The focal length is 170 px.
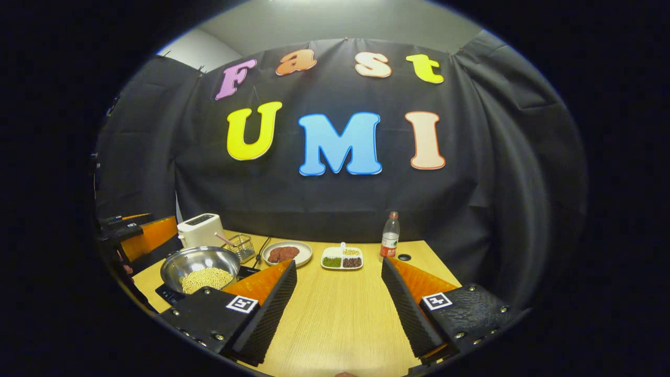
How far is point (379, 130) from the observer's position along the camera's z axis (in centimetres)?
66.6

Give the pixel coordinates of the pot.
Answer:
(199, 263)

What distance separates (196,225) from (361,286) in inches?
26.77

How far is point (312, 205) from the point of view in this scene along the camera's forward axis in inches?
28.92

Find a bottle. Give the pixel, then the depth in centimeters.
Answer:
(389, 242), 54.2 centimeters

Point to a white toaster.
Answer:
(200, 230)

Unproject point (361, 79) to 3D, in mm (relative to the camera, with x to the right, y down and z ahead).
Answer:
(128, -634, 653)

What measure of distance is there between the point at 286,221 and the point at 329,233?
0.21 metres

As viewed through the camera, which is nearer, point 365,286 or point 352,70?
point 365,286

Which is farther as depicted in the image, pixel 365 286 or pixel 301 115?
pixel 301 115

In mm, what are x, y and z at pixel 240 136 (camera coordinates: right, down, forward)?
(-484, -323, 712)

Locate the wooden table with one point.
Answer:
(345,319)

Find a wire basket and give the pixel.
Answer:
(242, 246)

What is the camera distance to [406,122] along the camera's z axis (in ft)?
2.11

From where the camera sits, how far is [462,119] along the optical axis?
0.59 meters

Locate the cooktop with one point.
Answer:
[166, 294]

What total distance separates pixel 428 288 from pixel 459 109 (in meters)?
0.94

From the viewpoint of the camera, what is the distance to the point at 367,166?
68.6 cm

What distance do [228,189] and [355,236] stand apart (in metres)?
0.70

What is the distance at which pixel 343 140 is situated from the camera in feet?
2.25

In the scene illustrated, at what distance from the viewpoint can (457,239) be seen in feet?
2.11

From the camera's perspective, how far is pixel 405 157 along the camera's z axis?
25.97 inches

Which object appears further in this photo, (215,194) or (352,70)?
(215,194)
